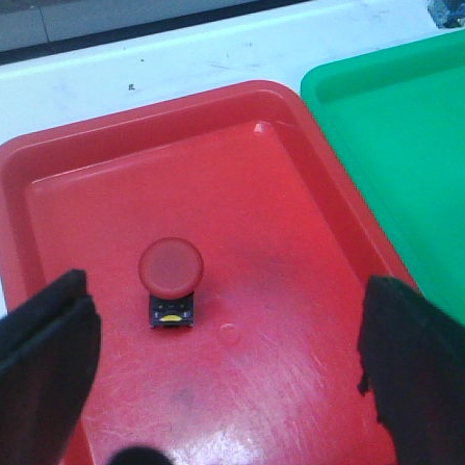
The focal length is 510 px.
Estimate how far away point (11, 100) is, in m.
0.450
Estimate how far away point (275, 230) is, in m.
0.401
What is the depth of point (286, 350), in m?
0.351
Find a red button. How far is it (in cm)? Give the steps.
Location: (170, 264)
Opposite edges: (138, 268), (203, 268)
Size in the image = 203 − 138 = 65 px
Actual size ≈ 3.7 cm
Depth = focal length × actual size ÷ size in the image = 510 × 3.7 ÷ 65 = 29.0 cm
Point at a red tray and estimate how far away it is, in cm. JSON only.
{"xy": [230, 169], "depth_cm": 42.9}
